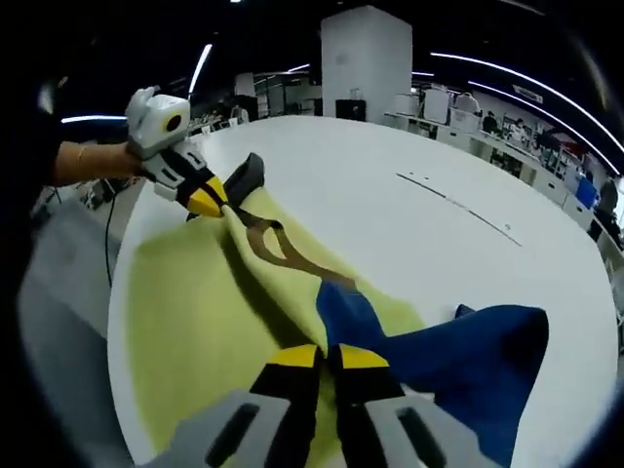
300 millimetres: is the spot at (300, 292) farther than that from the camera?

no

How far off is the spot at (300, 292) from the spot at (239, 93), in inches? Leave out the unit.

259

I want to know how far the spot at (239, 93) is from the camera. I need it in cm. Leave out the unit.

427

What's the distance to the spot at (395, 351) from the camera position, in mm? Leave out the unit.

118

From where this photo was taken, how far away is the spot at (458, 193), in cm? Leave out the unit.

34

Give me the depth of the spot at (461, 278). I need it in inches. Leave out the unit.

7

